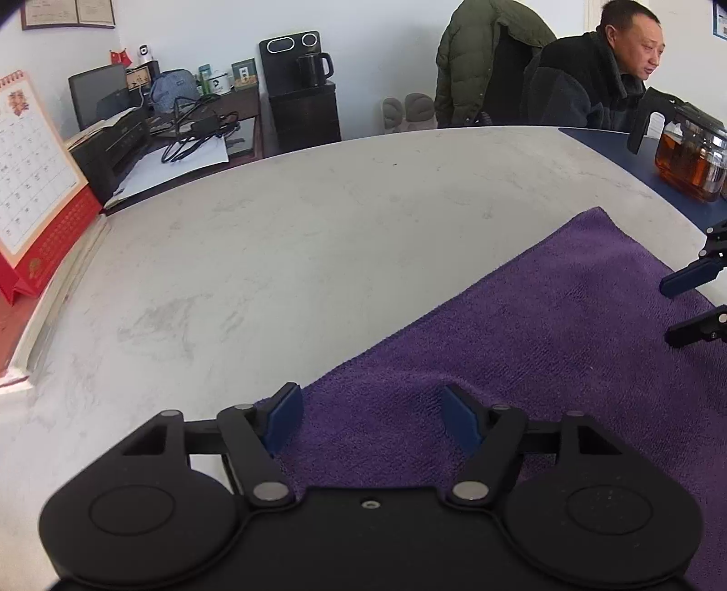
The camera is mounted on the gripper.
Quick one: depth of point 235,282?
Point 235,282 lies at roughly 23.8 cm from the camera.
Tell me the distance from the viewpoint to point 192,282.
The range from the camera to point 192,282 is 24.3 cm.
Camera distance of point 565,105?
Point 565,105 sits 66.7 cm from the camera.
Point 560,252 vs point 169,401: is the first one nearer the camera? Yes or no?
No
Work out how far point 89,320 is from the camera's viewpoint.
From where the picture was taken, point 89,320 is about 22.5 cm away.
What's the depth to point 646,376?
Point 646,376 sits 14.7 cm from the camera.
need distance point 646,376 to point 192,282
The Euclidean distance from point 646,376 to point 192,282 measures 32.6 cm.
